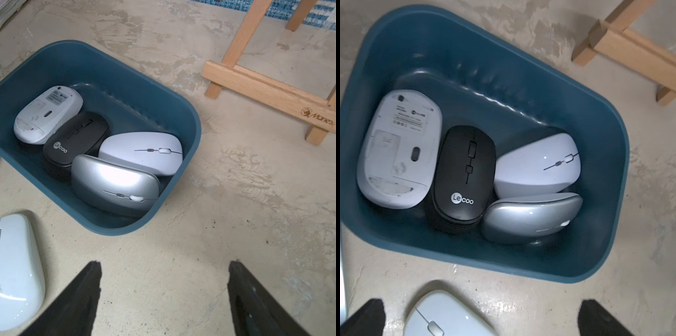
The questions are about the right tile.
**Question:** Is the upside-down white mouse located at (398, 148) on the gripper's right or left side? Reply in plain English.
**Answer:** In this image, the upside-down white mouse located at (398, 148) sits on the gripper's left.

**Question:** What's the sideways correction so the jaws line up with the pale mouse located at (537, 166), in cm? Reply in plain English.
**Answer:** To be in line with the pale mouse located at (537, 166), the fingertips should slide 5.5 centimetres right.

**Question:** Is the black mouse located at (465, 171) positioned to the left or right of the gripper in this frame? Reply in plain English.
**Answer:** Horizontally, the black mouse located at (465, 171) is offset from the gripper to the left.

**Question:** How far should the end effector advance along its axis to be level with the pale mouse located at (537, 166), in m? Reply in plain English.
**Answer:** The along-axis distance from the fingertips to the pale mouse located at (537, 166) works out to 0.146 metres.

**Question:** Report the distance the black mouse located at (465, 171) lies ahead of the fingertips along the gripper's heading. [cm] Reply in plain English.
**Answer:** The gripper's remaining advance to be level with the black mouse located at (465, 171) is 11.9 centimetres.

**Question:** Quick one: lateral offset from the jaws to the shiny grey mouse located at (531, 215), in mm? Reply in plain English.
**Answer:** To line the gripper up with the shiny grey mouse located at (531, 215), it needs to move 45 millimetres right.

